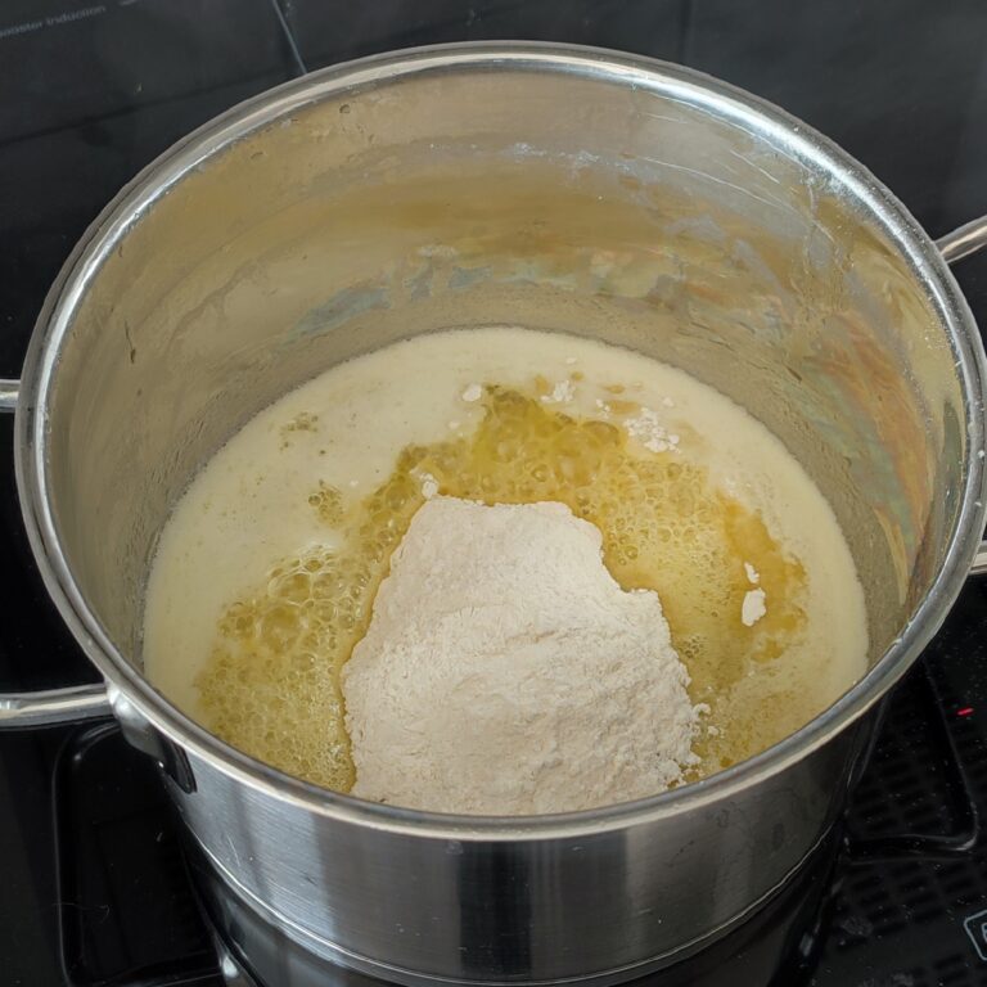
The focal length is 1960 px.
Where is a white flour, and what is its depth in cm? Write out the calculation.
Location: (512, 670)
Edge pixels: (373, 621), (692, 734)
Span in pixels = √((692 - 373)² + (734 - 621)²) = 338 px
Actual span ≈ 8.5 cm
Depth = focal length × actual span / span in pixels = 1960 × 8.5 / 338 = 49.3 cm
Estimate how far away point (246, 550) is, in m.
0.546
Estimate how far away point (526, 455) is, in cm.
56.8
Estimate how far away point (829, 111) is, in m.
0.582
